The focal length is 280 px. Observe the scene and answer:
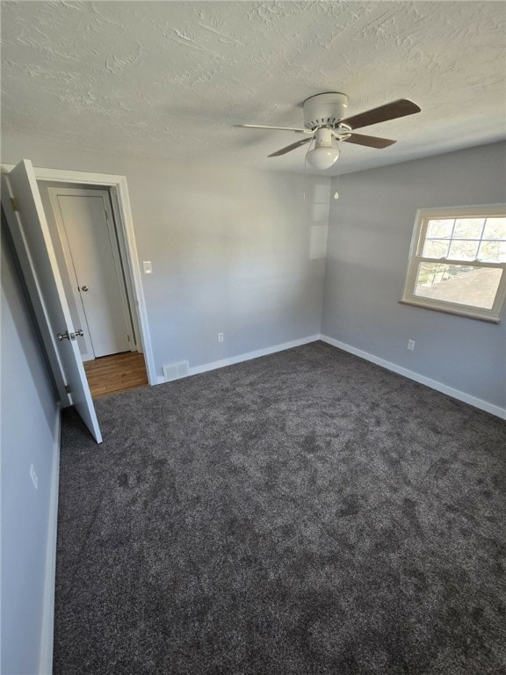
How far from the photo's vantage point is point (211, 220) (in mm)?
3033

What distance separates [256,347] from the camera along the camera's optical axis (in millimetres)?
3865

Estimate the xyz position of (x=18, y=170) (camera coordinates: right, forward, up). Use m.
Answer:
(-1.50, 1.79, 1.06)

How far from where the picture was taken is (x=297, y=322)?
4.15m

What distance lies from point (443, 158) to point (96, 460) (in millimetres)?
3962

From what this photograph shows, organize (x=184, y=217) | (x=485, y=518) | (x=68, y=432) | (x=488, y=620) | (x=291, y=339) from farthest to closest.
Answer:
1. (x=291, y=339)
2. (x=184, y=217)
3. (x=68, y=432)
4. (x=485, y=518)
5. (x=488, y=620)

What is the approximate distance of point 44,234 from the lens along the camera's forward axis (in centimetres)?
178

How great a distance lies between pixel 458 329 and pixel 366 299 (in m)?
1.10

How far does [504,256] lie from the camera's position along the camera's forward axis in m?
2.42

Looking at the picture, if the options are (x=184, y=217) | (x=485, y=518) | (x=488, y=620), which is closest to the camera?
(x=488, y=620)

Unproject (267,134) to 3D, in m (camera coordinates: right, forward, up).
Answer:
(0.10, 2.03, 1.47)

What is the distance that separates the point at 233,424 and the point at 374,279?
2.45m

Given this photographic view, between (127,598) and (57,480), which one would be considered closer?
(127,598)

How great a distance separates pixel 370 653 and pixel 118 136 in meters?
3.24

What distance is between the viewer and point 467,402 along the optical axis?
2805 mm

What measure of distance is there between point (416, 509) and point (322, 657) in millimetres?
988

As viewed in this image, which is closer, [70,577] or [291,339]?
[70,577]

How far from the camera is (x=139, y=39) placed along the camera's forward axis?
3.29 ft

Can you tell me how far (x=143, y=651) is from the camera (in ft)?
3.79

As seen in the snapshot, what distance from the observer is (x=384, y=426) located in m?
2.49

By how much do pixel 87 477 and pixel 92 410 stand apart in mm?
468

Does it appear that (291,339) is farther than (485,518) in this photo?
Yes

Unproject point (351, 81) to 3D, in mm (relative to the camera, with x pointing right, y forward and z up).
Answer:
(465, 1317, 1206)
